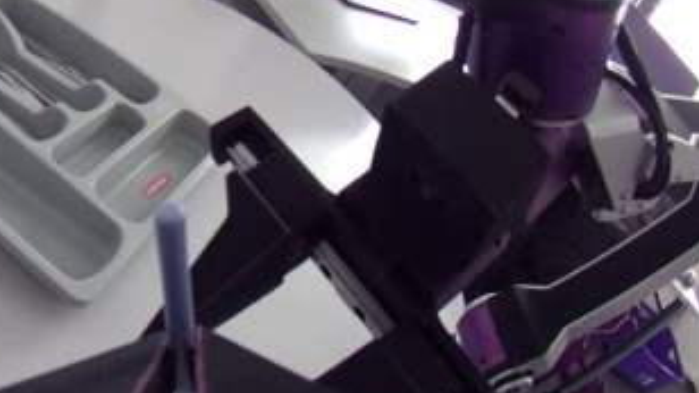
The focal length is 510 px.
[request] How far apart are the grey drawer organizer near [5, 135] and point [241, 64] in real space, point to point, in millimeters? A rough figure will do.
[reply] 442 mm
[request] Tell me the distance between point [384, 73] and point [527, 266]. Measure in millimeters. A rough figure will do.
[reply] 532 mm
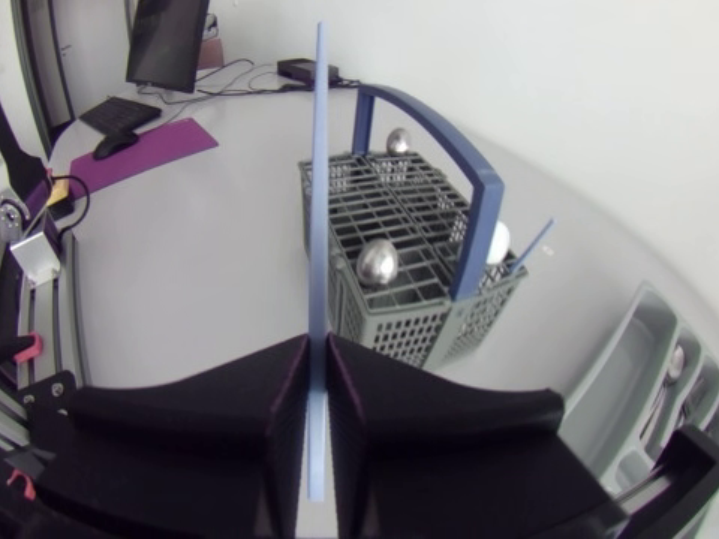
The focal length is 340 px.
[request] How far apart are point [520, 163] and point [303, 132] in real space, point to point, in millimeters? A rough figure will do.
[reply] 501 mm
[request] Tell me the distance between point [110, 339] and point [408, 153]. Measure in millimeters. A rough figure will do.
[reply] 413 mm
